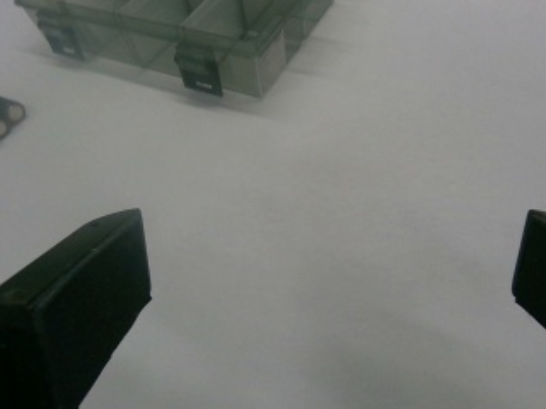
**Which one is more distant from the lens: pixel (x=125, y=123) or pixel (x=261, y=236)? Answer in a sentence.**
Pixel (x=125, y=123), it's more distant.

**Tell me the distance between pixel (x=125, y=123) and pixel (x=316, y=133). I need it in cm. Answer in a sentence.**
They're about 12.0cm apart.

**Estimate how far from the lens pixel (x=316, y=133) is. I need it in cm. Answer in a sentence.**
Its depth is about 21.4cm.

